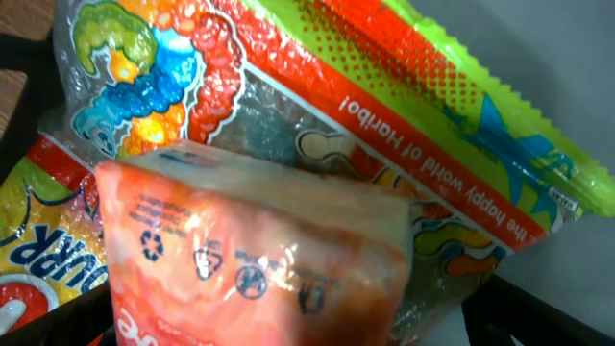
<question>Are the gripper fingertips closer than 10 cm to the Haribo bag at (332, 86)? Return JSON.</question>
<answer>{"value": true}</answer>
